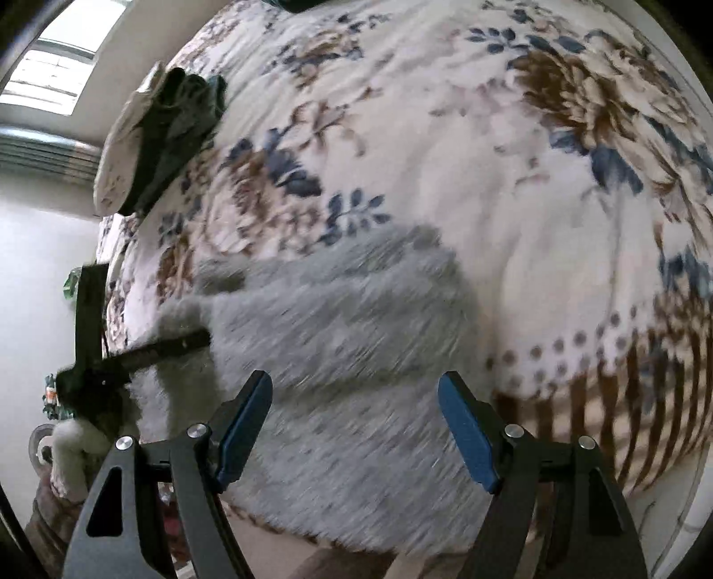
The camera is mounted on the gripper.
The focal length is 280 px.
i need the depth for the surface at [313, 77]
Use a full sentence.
From where the picture was taken, the surface at [313, 77] is about 22.6 cm away.

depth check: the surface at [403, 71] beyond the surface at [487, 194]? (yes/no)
Yes

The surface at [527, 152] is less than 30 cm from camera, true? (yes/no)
Yes

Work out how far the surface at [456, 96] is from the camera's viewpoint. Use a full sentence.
Along the camera's viewing axis, the surface at [456, 96] is 16.2 cm out.

